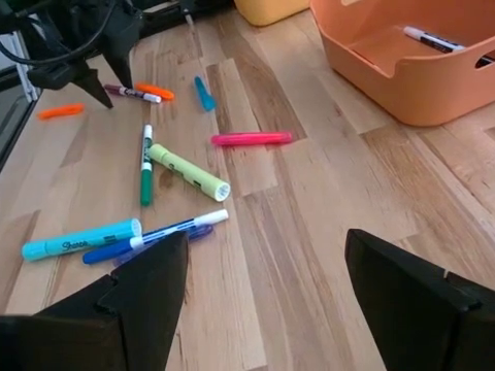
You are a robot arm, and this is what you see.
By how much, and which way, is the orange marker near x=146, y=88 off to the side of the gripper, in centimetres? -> left 15.0 cm
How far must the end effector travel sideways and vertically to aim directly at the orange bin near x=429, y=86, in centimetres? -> right 13.6 cm, up 3.8 cm
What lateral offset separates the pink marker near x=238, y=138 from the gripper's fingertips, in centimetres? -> left 1.2 cm
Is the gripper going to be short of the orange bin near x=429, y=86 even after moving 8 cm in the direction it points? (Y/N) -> Y
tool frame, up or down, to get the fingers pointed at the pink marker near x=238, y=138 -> down
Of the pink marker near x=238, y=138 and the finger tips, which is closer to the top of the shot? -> the pink marker near x=238, y=138
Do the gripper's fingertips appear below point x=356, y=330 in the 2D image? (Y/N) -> N
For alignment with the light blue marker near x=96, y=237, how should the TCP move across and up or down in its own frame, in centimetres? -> left 14.3 cm, down 9.7 cm
